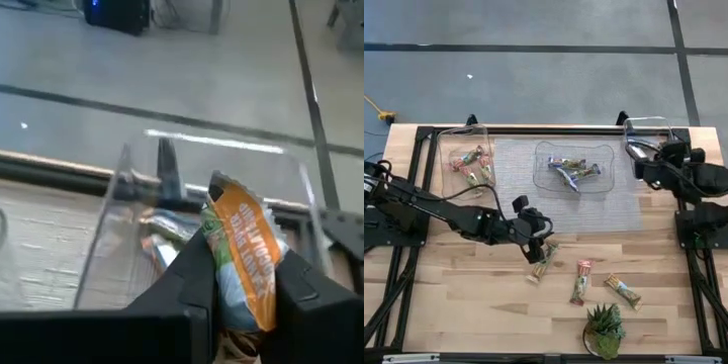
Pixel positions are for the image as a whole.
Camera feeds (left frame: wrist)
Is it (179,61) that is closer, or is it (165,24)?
(179,61)

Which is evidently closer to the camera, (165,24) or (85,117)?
(85,117)

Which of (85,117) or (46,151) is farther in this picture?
(85,117)

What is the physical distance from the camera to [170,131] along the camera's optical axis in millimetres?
1825

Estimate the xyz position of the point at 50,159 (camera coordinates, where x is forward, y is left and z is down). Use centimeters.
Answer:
(38.9, 15.3, -2.6)

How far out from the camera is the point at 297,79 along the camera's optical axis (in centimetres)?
236.9

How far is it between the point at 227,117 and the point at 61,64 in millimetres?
1155

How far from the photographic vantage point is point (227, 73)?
2.320m

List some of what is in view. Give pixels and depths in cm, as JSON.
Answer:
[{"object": "tan-orange granola bar", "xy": [240, 243], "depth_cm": 7.7}]

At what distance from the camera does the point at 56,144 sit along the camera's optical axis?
1.664 m

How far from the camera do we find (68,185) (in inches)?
14.66

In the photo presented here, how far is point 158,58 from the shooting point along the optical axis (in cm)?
236.7

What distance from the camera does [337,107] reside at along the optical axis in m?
2.170

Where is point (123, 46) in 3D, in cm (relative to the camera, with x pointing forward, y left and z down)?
(243.2, 42.5, -99.1)

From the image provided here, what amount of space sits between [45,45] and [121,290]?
2.447 m

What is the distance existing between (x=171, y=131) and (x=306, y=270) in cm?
178.2

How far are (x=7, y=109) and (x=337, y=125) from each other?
6.335ft

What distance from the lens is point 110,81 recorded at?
6.885ft
